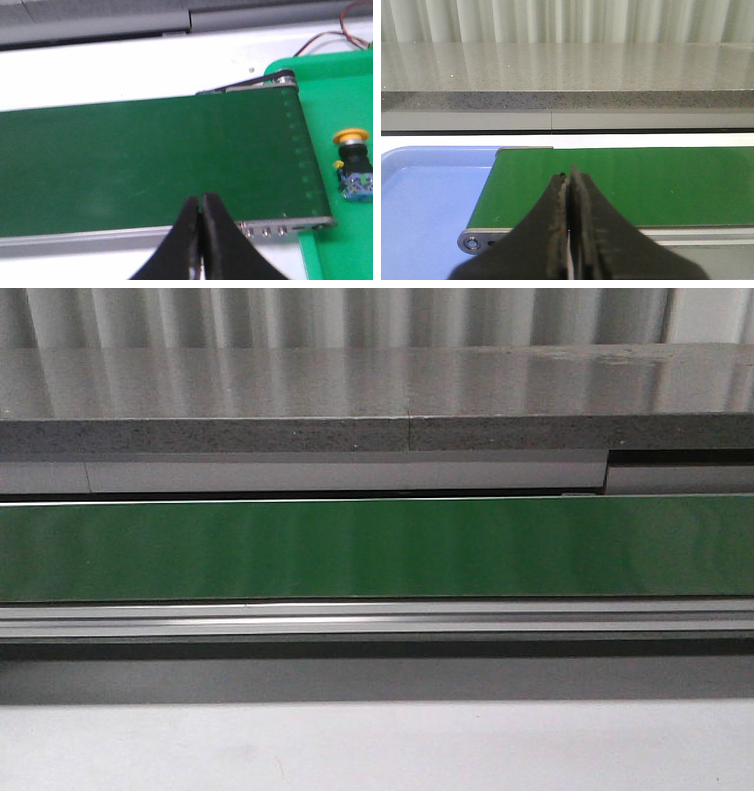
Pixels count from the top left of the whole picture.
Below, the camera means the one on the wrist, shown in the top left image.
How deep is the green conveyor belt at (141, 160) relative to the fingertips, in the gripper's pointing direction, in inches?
6.5

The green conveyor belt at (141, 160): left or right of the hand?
left

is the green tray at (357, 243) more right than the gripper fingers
Yes.

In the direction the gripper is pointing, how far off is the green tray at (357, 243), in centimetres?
14.2

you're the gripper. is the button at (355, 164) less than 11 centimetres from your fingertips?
No.

